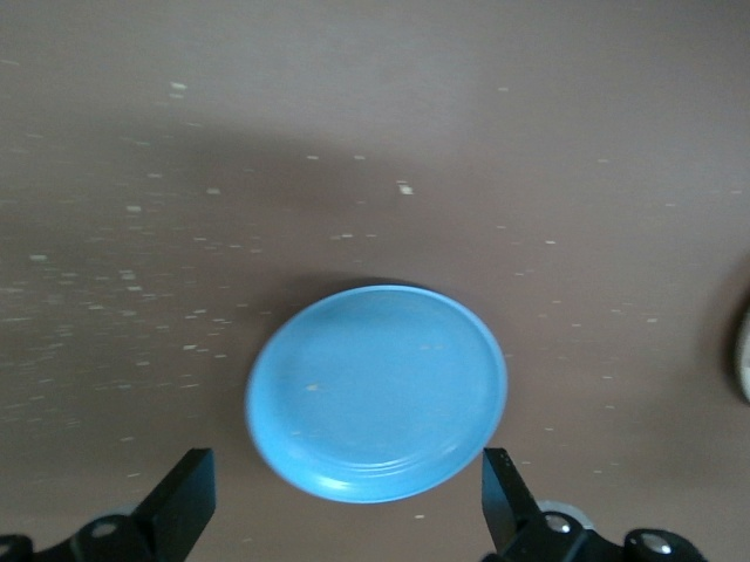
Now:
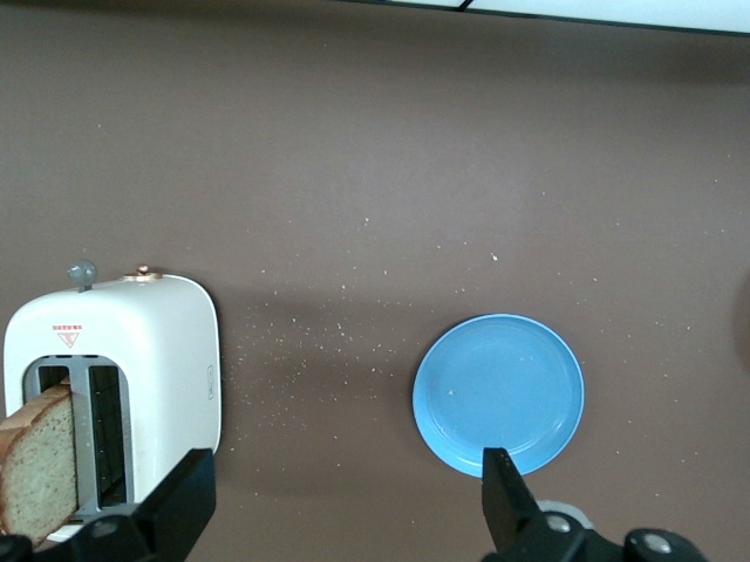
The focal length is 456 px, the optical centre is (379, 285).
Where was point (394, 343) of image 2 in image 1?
[226, 310]
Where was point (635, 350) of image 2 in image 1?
[579, 344]
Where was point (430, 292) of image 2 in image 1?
[292, 233]
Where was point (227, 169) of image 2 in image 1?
out of view
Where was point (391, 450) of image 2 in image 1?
[218, 457]
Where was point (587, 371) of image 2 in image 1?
[511, 367]
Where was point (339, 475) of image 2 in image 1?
[135, 488]
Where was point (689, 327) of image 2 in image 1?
[653, 319]
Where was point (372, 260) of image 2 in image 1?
[189, 166]
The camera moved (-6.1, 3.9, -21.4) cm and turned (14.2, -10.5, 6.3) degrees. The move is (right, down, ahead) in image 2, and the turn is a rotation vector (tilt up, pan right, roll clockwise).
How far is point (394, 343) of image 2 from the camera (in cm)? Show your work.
Match in image 1: (226, 310)
Lens distortion: small
With the camera's turn undone = (226, 310) rotated by (-14.2, 10.5, -6.3) degrees = (320, 436)
Parallax in y = 436 - 343 = 93 px
Pixels from centre = 436 - 285 = 151 px
Depth = (focal length * move down - pixels from centre * move ahead) / parallax = (456 * 3.9 - 151 * (-21.4)) / 93 = (1778.4 - (-3231.4)) / 93 = 5009.8 / 93 = 53.9 cm
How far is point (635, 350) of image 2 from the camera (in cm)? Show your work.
Match in image 1: (579, 344)
Lens distortion: small
With the camera's turn undone = (579, 344) rotated by (-14.2, 10.5, -6.3) degrees = (720, 447)
Parallax in y = 447 - 350 = 97 px
Pixels from centre = 447 - 285 = 162 px
Depth = (focal length * move down - pixels from centre * move ahead) / parallax = (456 * 3.9 - 162 * (-21.4)) / 97 = (1778.4 - (-3466.8)) / 97 = 5245.2 / 97 = 54.1 cm
